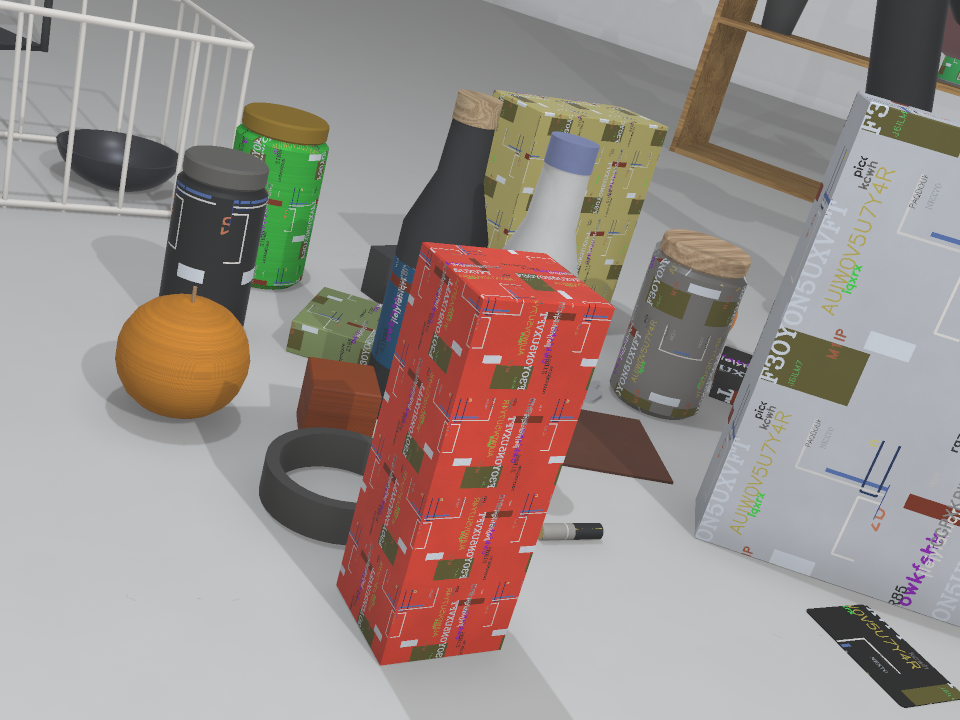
Q: Relative to the camera, is the tile at column 614, row 448 farther off than point column 785, row 105?
A: no
Q: In terms of distance to the camera, which is greater: the battery at column 571, row 531 or the box at column 468, row 448?
A: the battery
Q: Give me the range from the camera to the jar at column 216, row 226. (in m)
A: 0.741m
Q: What depth would a depth sensor at the camera report for point column 935, row 556? (in m)
A: 0.681m
Q: What's farther from the viewpoint: point column 43, row 88 or point column 793, row 79?
A: point column 793, row 79
Q: Camera distance of point column 742, row 549? (in m)
A: 0.706m
Q: Find the depth of point column 183, row 200. (in m)
A: 0.741m
Q: How far is the box at column 468, row 448 away from point column 183, row 200? (in m)
A: 0.368m
